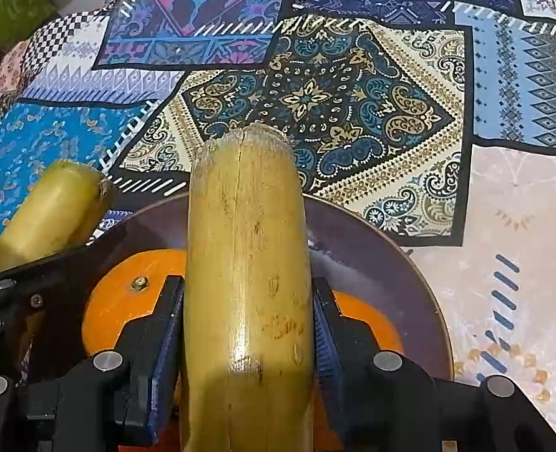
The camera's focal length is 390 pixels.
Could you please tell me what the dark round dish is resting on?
The dark round dish is resting on a patterned, patchwork-style cloth.
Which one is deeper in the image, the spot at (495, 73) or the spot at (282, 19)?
spot at (282, 19)
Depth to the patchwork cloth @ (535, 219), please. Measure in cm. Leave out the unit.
17.5
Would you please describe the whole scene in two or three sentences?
A long, rounded, yellowish-green object stands out in the middle of the view, between the dark jaws of a gripper. Behind it is a dark round dish with orange round items, and a similar yellowish-green object is partly visible at the left. Everything is set against a patchwork-style fabric with paisley, floral and striped patterns.
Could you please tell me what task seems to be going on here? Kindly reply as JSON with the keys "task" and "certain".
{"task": "handling a long yellowish-green object with the gripper over a dark round dish, perhaps picking it up or putting it down", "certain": false}
